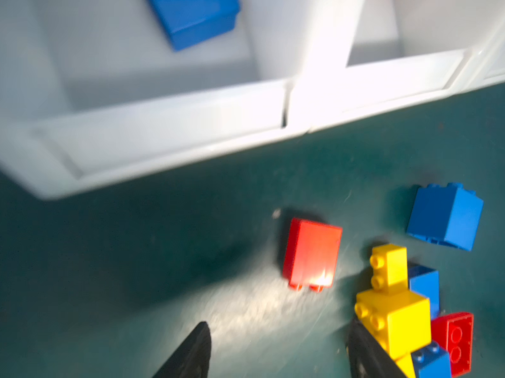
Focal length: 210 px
In the camera image, if the gripper moves a little to the left, is it moving away from or toward the yellow brick at <395, 316>?
A. away from
B. toward
A
Pushed sideways the short way to the frame's border, which border does the yellow brick at <395, 316> hit, right or left?
A. left
B. right
B
With a gradient filter shading the lower part of the frame, which of the yellow brick at <395, 316> or the blue lego at <444, 218> receives heavier shading?
A. the yellow brick
B. the blue lego
A
If the red lego at <313, 246> were pushed directly away from the blue lego at <444, 218>, would it move to the left or right in the image?
A. right
B. left
B
Would a hand coming straight in from the left edge of the frame pass the blue lego at <444, 218>'s horizontal position before reaching the red lego at <313, 246>'s?
A. no
B. yes
A
